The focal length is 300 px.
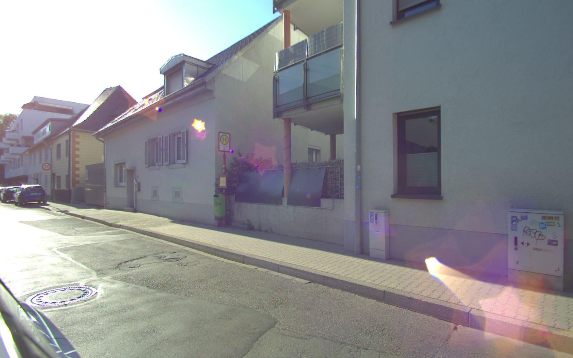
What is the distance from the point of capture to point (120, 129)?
649 inches

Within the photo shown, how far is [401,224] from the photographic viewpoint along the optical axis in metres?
5.51

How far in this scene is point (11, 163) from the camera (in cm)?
5770

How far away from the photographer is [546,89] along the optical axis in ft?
13.8

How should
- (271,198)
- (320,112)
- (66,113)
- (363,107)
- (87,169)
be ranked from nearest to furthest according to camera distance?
(363,107)
(320,112)
(271,198)
(87,169)
(66,113)

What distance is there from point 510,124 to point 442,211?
163cm

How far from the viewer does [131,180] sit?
16.0 metres

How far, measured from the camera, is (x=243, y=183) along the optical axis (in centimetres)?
961

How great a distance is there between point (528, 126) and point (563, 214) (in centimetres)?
127

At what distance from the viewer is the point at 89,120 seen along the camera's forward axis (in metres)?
27.5

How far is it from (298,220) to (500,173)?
444 cm

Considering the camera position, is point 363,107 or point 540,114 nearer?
point 540,114

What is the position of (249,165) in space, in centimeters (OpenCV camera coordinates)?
(-107, -40, 965)

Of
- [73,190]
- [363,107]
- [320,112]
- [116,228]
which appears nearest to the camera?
[363,107]

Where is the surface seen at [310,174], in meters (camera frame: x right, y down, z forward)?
(0.73, -0.08, 7.68)

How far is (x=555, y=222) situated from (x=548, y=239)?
0.23 m

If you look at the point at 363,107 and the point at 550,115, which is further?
the point at 363,107

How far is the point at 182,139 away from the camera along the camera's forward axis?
450 inches

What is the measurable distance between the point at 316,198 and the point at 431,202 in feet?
8.91

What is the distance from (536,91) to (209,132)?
8622 mm

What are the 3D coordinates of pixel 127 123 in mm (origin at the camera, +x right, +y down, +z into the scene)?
(-8169, -2771, 15714)

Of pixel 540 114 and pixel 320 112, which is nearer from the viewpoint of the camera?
pixel 540 114

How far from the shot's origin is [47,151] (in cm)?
3223
